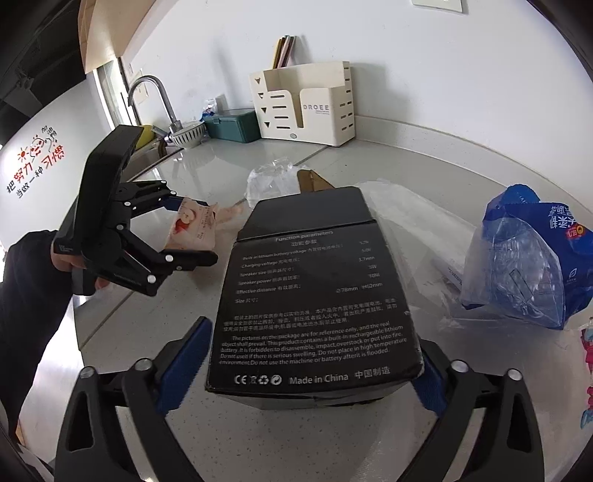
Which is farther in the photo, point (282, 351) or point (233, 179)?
point (233, 179)

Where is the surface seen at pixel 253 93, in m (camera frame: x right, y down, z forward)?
(-0.099, -0.351, 0.397)

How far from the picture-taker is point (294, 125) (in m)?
0.41

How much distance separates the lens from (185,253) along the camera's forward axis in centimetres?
18.7

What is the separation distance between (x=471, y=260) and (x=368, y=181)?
0.20m

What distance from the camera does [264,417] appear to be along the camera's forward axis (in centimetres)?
11.9

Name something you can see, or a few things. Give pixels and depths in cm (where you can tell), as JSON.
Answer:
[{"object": "blue wrapper", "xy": [526, 259]}, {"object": "black box", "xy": [314, 297], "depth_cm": 8.5}]

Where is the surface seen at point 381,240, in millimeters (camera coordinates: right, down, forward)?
(37, -7, 98)

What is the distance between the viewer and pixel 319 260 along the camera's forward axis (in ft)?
0.32

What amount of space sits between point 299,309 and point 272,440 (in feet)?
0.33

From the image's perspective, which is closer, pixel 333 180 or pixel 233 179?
pixel 333 180

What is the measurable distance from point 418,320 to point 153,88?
1.42m

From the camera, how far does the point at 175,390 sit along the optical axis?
0.212 feet

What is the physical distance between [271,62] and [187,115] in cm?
57.1

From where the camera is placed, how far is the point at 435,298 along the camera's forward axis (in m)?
0.16

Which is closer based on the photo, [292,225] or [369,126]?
[292,225]

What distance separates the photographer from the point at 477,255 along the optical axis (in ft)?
0.36

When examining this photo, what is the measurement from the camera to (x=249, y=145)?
1.557ft
